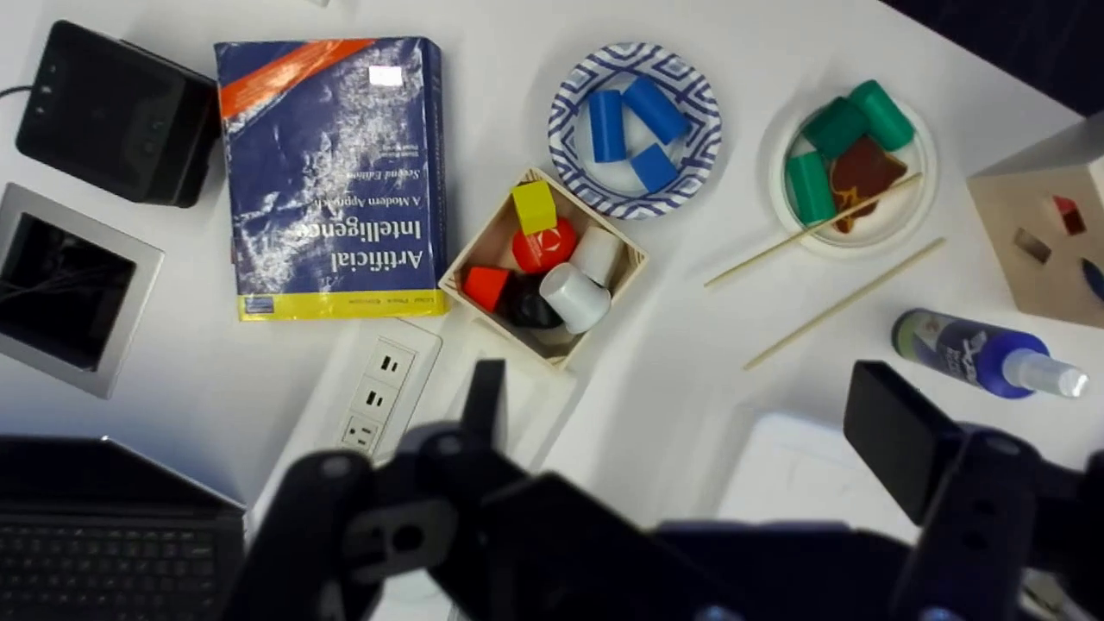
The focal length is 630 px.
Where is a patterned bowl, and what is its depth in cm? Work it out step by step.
Pixel: (706, 129)
Opposite edges: (566, 78), (702, 184)
Apparent size = √((702 − 566)² + (184 − 78)²) = 172 px
True size ≈ 15.2 cm
Distance = focal length × true size ÷ apparent size = 630 × 15.2 ÷ 172 = 55.7 cm
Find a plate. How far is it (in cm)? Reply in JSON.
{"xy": [922, 186], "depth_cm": 57.9}
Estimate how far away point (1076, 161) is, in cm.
47.1
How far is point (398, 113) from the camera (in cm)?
54.8
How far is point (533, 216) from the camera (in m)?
0.54
